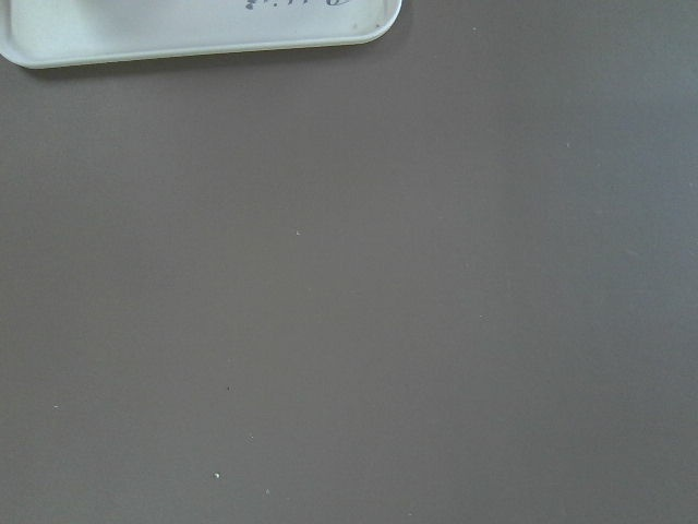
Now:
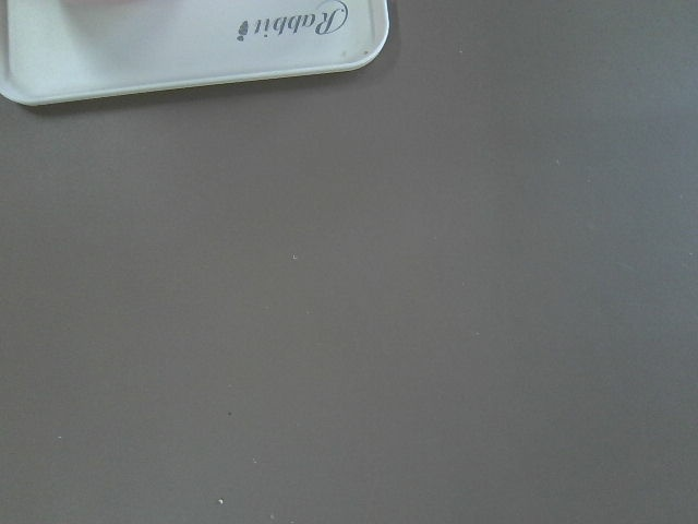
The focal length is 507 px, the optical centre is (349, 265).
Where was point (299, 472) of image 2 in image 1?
[297, 448]
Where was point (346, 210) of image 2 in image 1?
[352, 186]
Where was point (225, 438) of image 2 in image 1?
[223, 412]
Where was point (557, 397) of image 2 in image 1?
[559, 382]
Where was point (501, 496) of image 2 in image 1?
[498, 478]
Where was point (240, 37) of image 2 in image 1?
[249, 5]
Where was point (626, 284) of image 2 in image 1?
[633, 270]
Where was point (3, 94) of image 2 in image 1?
[4, 56]
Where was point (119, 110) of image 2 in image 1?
[123, 77]
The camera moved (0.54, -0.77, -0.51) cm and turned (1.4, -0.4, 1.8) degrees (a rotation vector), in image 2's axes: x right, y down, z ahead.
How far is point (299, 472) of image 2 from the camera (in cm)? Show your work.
Match in image 1: (297, 448)
Lens distortion: small
Without the rotation = (297, 448) rotated by (-1.4, 0.4, -1.8) degrees = (306, 464)
Disparity in y = 464 - 472 = -8 px, too small to triangulate
Depth by eye ≈ 36.0 cm
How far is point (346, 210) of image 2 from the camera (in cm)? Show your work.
Match in image 1: (352, 186)
Lens distortion: small
Without the rotation = (352, 186) rotated by (-1.4, 0.4, -1.8) degrees = (353, 199)
Disparity in y = 199 - 210 = -11 px
Pixels from centre = 199 - 265 = -66 px
Depth = (focal length × move down - pixels from centre × move ahead) / disparity = (507 × (-0.77) - (-66) × (-0.51)) / (-11) = (-390.39 - 33.66) / (-11) = -424.05 / (-11) = 38.6 cm
